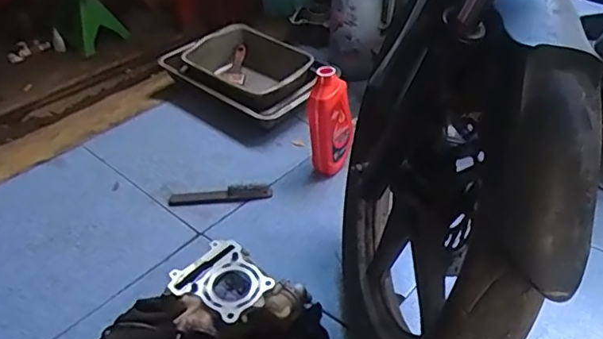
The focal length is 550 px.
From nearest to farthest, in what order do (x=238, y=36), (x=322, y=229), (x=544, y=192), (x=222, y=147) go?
(x=544, y=192) → (x=322, y=229) → (x=222, y=147) → (x=238, y=36)

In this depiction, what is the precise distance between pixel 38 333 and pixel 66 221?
23.1cm

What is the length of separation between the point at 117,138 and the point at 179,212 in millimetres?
325

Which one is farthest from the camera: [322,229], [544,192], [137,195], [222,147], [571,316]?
[222,147]

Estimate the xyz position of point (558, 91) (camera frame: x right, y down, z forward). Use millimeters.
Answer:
(209, -63, 426)

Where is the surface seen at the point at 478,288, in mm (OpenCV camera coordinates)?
(155, 105, 467)

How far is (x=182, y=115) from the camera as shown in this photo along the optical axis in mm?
1399

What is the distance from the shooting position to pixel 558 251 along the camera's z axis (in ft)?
1.367

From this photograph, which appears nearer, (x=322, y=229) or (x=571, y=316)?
(x=571, y=316)

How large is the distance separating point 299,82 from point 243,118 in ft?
0.536

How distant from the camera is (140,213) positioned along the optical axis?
1.137 metres

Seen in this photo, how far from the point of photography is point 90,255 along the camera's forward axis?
3.456 feet

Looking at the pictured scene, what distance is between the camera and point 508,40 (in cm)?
45.3

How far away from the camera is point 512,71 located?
447 millimetres

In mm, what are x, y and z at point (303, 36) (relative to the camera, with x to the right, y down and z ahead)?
(7, -396, 1648)

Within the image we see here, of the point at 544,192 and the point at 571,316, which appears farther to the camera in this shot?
the point at 571,316

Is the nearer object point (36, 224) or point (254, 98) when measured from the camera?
point (36, 224)

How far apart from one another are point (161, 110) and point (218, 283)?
71.6 centimetres

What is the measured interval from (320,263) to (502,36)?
1.925 ft

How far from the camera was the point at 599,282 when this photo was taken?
88.2cm

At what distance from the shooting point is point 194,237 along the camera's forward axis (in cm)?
107.9

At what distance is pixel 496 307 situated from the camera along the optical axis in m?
0.461

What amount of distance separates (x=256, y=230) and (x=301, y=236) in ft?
0.294
